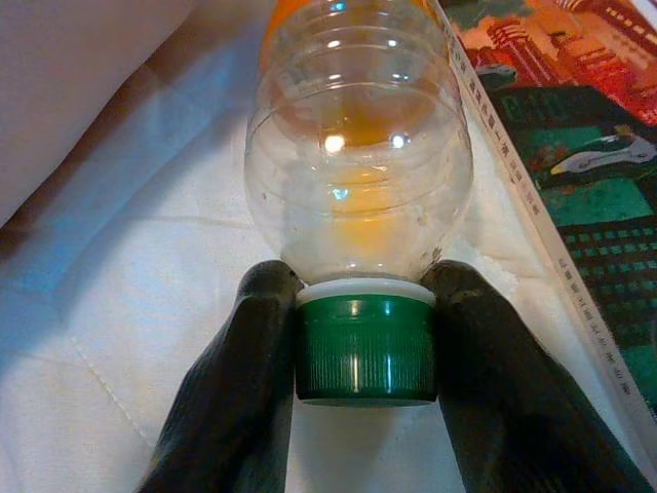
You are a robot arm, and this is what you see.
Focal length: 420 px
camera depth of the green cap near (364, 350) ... 7.5 cm
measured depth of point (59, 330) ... 12.1 cm
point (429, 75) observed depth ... 10.5 cm
